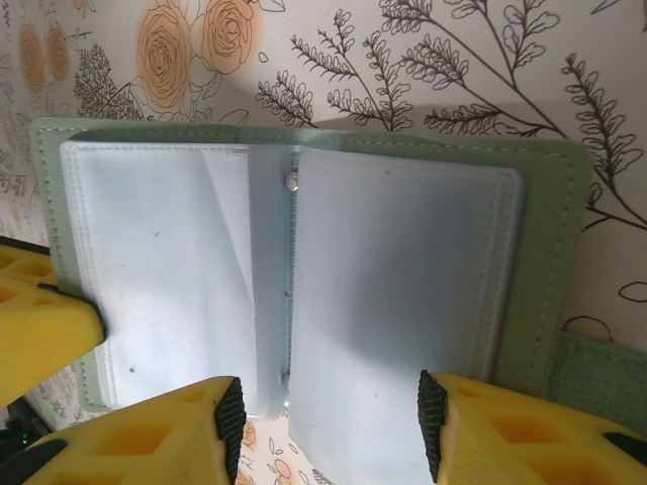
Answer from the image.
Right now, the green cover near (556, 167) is 7 centimeters from the gripper tips.
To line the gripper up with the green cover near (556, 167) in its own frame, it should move 4 centimeters right and 5 centimeters up.
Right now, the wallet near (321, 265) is 3 centimeters from the gripper tips.
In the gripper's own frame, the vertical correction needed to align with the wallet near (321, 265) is 2 centimeters up.
